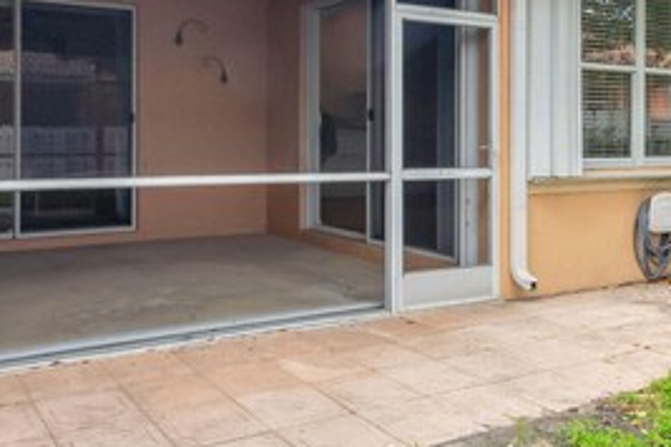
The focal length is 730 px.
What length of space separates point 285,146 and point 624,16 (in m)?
3.64

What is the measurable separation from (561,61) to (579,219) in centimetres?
121

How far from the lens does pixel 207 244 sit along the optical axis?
304 inches

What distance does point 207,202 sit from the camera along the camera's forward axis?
818 cm

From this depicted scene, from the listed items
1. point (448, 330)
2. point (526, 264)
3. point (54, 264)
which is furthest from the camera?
point (54, 264)

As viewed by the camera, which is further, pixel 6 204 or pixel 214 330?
pixel 6 204

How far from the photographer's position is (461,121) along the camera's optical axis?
5207mm

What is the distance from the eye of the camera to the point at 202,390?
11.4ft

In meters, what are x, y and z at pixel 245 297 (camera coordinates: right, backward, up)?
(-0.68, -5.38, -0.53)

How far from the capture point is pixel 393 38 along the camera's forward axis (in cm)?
474

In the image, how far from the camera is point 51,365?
148 inches

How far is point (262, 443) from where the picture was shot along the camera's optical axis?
291 centimetres

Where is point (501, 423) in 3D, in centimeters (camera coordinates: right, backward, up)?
(68, -320, -82)

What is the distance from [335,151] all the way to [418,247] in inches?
85.0

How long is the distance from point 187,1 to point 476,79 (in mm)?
3803

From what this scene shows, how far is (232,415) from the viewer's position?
3185 millimetres

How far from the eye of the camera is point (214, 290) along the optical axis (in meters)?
5.60

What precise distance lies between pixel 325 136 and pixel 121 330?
3396 millimetres

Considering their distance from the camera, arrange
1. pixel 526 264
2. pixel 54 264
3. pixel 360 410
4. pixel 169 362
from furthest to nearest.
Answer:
1. pixel 54 264
2. pixel 526 264
3. pixel 169 362
4. pixel 360 410

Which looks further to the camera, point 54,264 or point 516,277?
point 54,264

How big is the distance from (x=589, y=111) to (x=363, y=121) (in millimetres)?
1870

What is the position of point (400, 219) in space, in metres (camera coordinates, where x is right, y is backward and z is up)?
(0.42, -4.97, 0.04)
